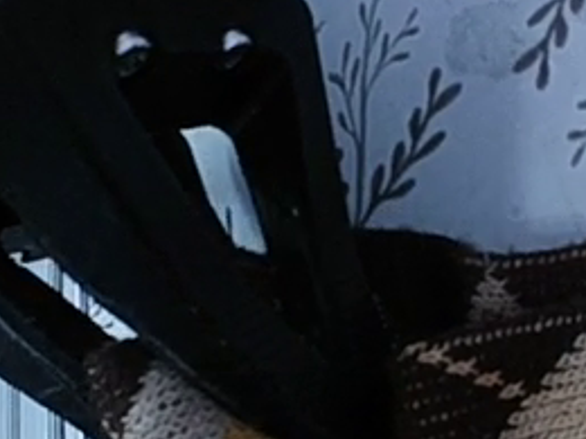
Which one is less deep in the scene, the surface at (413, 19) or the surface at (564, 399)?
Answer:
The surface at (564, 399), by the look of it.
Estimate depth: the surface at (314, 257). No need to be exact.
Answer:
It's roughly 11cm from the lens.
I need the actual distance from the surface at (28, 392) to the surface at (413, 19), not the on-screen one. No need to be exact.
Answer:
Looks like 9cm.
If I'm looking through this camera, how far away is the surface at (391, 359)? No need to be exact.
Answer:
Roughly 10cm.
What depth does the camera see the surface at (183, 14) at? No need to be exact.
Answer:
Approximately 10cm.
